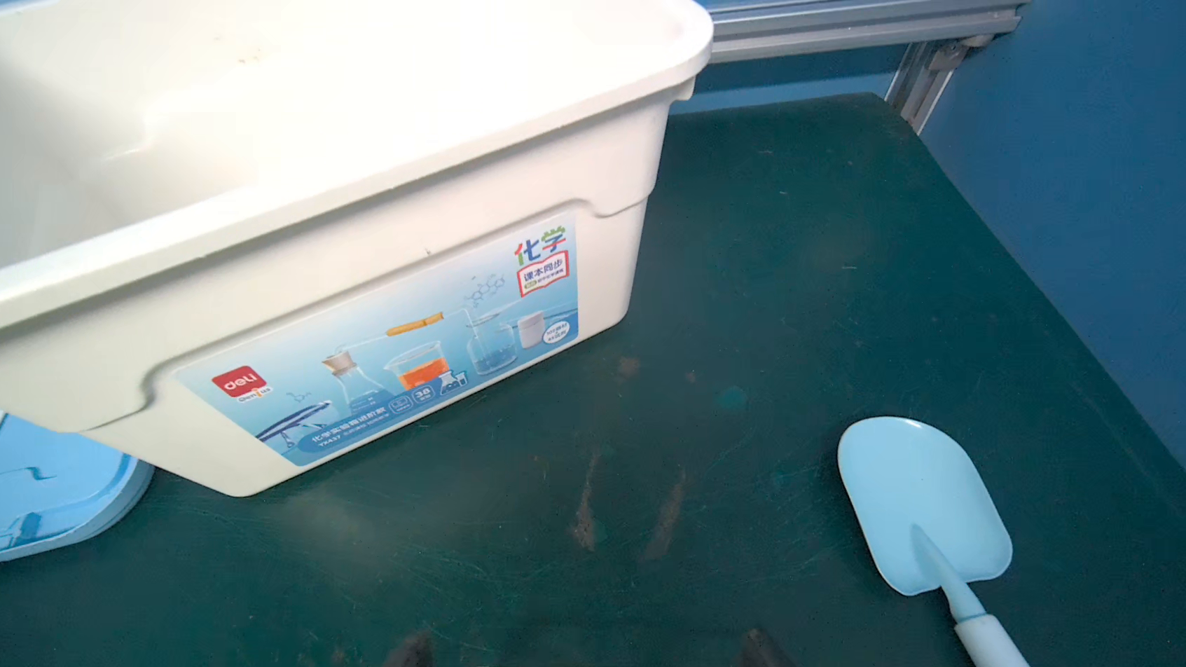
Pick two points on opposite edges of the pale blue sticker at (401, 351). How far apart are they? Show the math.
Physical span ≈ 18.1 cm
Edges: (233, 421), (577, 279)
Span in pixels = √((577 - 233)² + (421 - 279)²) = 372 px
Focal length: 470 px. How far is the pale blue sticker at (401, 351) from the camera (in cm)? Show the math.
Depth = focal length · physical span / span in pixels = 470 · 18.1 / 372 = 22.9 cm
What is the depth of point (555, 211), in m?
0.218
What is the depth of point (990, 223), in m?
0.415
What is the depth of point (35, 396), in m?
0.167
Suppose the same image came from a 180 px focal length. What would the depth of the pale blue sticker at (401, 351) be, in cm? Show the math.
Depth = focal length · physical span / span in pixels = 180 · 18.1 / 372 = 8.8 cm
